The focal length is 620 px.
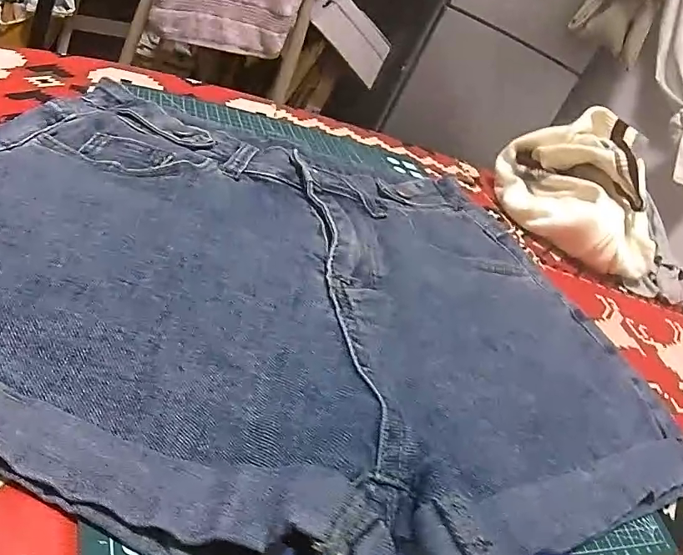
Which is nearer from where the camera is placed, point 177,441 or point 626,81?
point 177,441

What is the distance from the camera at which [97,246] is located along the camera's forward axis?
0.27 metres

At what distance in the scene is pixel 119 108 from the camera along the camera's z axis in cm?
41.3

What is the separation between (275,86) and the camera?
49.58 inches

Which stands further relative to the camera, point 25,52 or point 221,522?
point 25,52

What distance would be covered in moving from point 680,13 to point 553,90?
0.48m

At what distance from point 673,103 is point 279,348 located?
1575 millimetres

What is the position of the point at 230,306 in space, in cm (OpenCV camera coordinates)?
(-5.0, 1.2, 27.6)

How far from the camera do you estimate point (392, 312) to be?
12.70 inches

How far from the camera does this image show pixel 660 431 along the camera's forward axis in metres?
0.36

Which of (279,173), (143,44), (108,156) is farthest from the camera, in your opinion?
(143,44)

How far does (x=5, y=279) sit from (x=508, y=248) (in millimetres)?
368

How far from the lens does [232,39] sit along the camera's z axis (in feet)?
3.67

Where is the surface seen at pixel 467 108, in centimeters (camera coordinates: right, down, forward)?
(36.1, -50.7, 174.8)

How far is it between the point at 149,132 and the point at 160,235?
0.436 ft

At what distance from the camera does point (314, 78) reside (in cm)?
169.3

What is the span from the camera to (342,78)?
1754 millimetres

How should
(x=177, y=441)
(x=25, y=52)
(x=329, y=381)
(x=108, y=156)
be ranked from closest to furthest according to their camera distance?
1. (x=177, y=441)
2. (x=329, y=381)
3. (x=108, y=156)
4. (x=25, y=52)

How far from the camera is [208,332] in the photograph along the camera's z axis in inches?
10.07

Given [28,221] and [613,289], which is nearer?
[28,221]

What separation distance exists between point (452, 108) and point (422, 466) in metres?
1.63

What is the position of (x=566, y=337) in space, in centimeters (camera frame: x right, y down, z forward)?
(15.1, 3.6, 39.7)

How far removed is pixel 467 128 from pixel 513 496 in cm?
166.0
